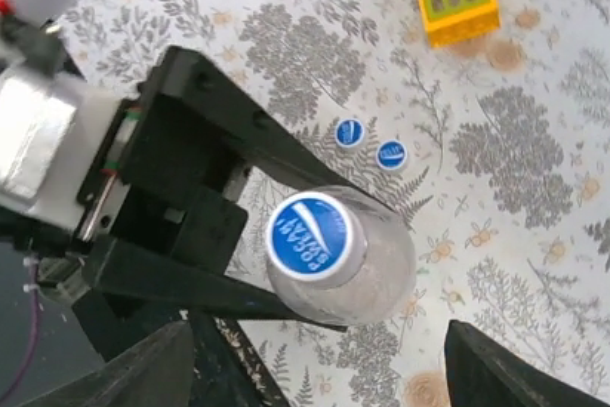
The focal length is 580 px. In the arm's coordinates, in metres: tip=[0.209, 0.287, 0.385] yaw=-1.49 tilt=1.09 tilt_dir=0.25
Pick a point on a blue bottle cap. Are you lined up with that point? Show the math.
Blue bottle cap: at (348, 132)
Spot straight below the gripper: (464, 360)
Offset right in the image ≈ -0.095 m
Offset up in the image ≈ 0.209 m
Image right, in the arm's axes = (cos(yaw), sin(yaw)) = (cos(-1.49), sin(-1.49)) = (0.081, -0.997)
Image up, in the arm's axes = (-sin(yaw), cos(yaw)) = (0.997, 0.081)
Move = offset right × image right + offset up × image up = -0.095 × (0.081, -0.997) + 0.209 × (0.997, 0.081) = (0.201, 0.112) m
Goal = tip + move = (0.209, 0.287) + (0.201, 0.112) = (0.410, 0.399) m
Distance to move = √(0.201² + 0.112²) = 0.230 m
Lined up (within 0.02 m)? 0.230 ≥ 0.02, so no
